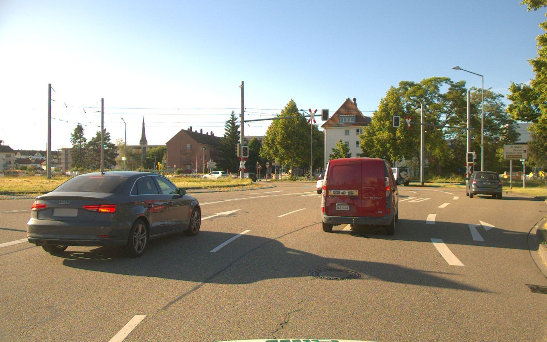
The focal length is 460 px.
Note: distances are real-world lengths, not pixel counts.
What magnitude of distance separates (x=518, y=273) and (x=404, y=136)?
49487mm

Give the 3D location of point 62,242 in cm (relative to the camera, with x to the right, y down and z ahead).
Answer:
(-308, 101, 658)

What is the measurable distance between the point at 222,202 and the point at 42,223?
12.6 meters

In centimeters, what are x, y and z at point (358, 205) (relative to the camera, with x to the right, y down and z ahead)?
(180, 78, 1030)

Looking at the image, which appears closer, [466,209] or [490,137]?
[466,209]

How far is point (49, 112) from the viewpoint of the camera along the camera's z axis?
4244cm

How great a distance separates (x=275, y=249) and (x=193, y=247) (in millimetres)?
1612

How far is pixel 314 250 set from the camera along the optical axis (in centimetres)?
877

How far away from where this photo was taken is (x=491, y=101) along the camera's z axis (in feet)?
222

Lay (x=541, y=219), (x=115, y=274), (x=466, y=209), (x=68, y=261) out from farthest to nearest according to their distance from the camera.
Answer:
(x=466, y=209)
(x=541, y=219)
(x=68, y=261)
(x=115, y=274)

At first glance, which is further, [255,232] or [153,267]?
[255,232]

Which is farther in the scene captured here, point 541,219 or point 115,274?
point 541,219

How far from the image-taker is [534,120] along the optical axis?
29943 millimetres

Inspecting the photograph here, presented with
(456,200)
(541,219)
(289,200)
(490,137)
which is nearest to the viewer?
(541,219)

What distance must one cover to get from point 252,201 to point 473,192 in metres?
13.1

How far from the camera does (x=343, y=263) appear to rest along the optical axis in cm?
766

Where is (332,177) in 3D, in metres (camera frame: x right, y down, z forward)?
(1.23, 0.21, 10.49)

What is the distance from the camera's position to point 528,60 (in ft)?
68.6

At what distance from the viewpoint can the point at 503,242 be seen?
10017mm

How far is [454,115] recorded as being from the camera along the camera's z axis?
66.4 metres

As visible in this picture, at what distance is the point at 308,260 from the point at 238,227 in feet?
14.3

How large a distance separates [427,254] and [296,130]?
62.7m

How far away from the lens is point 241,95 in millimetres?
40912
